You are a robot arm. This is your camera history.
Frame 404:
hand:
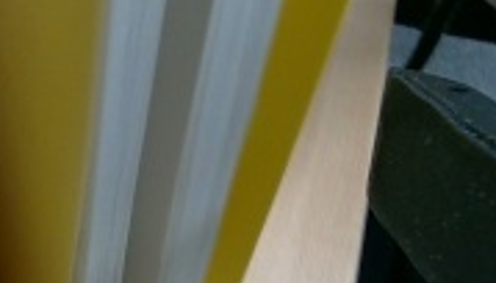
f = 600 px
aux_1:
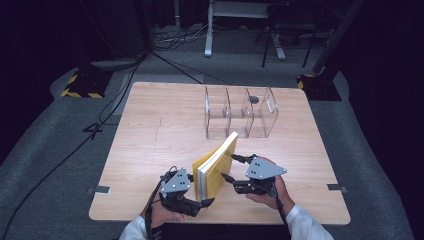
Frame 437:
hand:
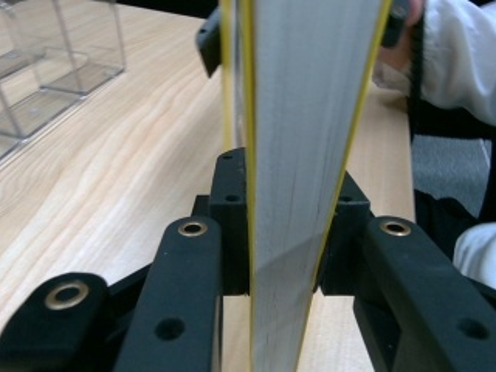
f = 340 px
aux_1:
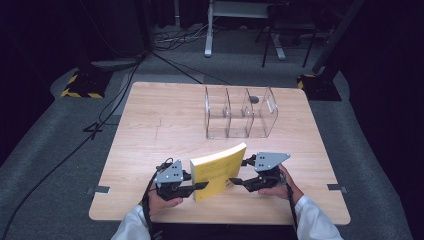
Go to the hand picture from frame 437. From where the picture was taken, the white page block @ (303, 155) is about 0.062 m away.
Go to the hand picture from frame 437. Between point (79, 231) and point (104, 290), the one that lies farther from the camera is point (79, 231).
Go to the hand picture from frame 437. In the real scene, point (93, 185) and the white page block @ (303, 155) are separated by 0.219 m, point to point.
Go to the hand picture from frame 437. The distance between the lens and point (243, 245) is 0.086 m.
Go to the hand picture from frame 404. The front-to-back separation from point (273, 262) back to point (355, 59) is 0.099 m.
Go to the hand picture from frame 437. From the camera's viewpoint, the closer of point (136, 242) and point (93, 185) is point (136, 242).
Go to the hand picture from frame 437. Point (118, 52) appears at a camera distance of 0.384 m.
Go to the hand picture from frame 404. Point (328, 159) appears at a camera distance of 0.262 m.
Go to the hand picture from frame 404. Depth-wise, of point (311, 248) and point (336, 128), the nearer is point (311, 248).
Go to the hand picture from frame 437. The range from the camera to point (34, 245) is 0.203 m.
